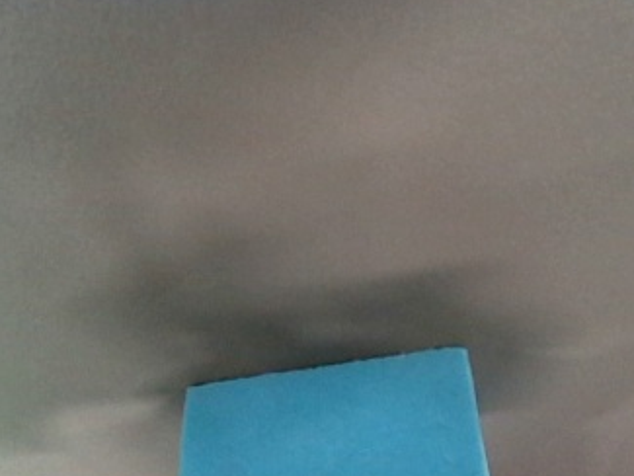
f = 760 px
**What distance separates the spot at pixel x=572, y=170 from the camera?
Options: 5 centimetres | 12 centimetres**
12 centimetres

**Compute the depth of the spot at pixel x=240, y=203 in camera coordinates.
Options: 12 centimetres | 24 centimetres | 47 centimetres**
12 centimetres

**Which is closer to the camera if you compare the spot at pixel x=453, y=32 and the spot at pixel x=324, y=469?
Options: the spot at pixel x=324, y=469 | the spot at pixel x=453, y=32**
the spot at pixel x=453, y=32

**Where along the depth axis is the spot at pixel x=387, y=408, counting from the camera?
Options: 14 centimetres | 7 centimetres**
14 centimetres

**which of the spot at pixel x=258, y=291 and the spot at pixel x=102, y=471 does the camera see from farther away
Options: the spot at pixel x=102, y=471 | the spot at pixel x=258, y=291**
the spot at pixel x=102, y=471

